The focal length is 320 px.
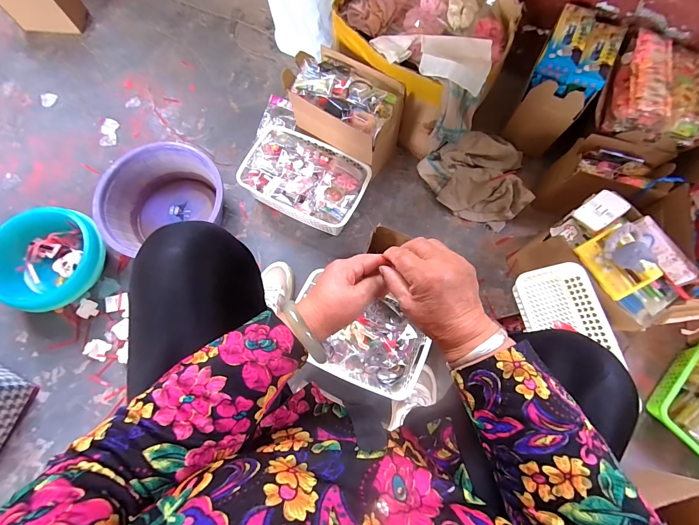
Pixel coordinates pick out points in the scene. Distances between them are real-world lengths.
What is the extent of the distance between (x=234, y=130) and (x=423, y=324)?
2.877 ft

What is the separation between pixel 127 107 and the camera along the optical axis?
93.0 centimetres

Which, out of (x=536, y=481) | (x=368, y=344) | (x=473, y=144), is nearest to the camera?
(x=536, y=481)

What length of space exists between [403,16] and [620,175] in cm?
62.6

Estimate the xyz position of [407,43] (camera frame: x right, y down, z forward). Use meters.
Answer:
(0.122, -0.460, 0.670)

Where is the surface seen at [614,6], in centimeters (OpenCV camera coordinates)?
(62.7, -60.4, 75.1)

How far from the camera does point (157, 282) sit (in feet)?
1.085

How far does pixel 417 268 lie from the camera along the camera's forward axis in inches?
11.94

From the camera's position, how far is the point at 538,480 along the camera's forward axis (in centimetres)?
26.1

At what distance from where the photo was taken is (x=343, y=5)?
2.356 feet

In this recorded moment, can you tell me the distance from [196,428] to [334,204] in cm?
56.9

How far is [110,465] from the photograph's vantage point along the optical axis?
0.799 feet

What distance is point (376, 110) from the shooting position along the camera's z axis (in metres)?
0.698

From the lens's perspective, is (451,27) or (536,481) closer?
(536,481)

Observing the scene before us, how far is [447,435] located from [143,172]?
2.932 ft

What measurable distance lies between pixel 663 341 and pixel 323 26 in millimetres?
1199

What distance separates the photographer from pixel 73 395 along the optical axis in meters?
0.755

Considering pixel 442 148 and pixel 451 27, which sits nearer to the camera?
pixel 451 27

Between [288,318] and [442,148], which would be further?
[442,148]

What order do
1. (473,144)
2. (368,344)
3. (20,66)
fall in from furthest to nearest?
(20,66) > (473,144) > (368,344)

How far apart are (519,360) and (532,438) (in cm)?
6.3

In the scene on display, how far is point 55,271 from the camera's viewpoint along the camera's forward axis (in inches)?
29.91

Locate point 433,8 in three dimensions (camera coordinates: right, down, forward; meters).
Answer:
(0.193, -0.581, 0.729)
